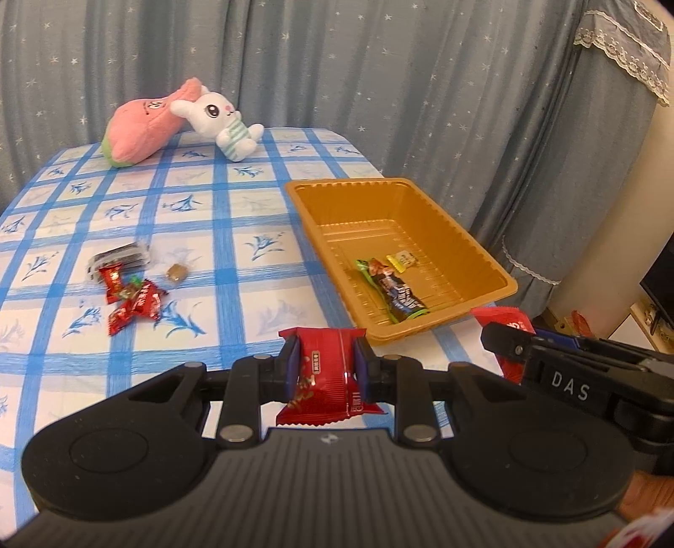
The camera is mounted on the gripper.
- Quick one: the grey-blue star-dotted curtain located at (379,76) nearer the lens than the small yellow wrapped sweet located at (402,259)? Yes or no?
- no
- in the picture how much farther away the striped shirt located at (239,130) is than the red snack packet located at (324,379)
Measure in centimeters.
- about 43.1 cm
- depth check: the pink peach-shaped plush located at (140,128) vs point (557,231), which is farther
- point (557,231)
